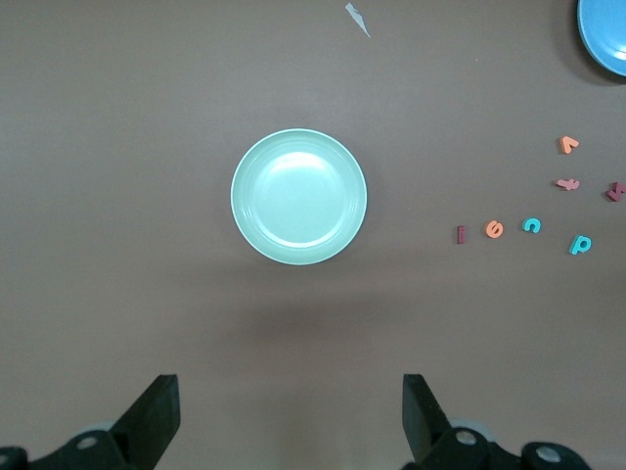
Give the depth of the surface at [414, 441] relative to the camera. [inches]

5.1 inches

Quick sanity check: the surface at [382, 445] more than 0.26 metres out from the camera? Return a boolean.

true

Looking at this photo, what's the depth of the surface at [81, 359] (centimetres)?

61.2 centimetres

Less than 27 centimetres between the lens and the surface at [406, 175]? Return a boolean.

false

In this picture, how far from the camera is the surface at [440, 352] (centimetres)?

61.9 centimetres

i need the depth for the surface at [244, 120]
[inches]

21.9 inches

